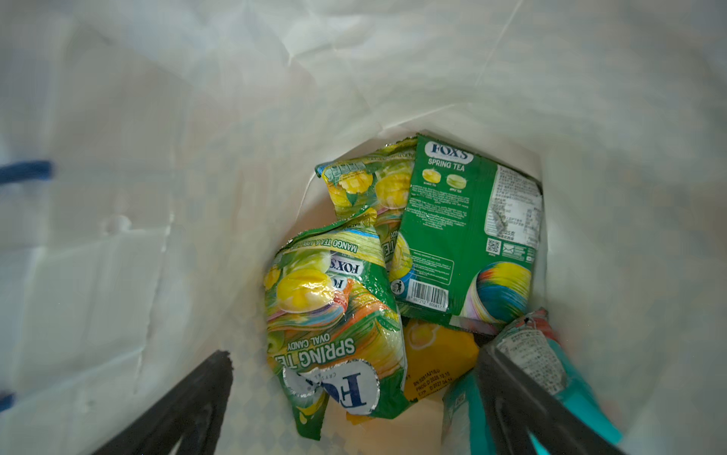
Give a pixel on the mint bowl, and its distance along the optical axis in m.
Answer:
Not in frame
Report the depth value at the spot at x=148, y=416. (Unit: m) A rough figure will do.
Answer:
0.06
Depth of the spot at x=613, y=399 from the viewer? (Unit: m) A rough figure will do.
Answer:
0.14
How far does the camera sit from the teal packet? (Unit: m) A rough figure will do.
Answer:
0.18
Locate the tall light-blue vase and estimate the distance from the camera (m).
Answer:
Tall light-blue vase not visible
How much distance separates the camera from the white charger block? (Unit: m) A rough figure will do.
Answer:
Not in frame
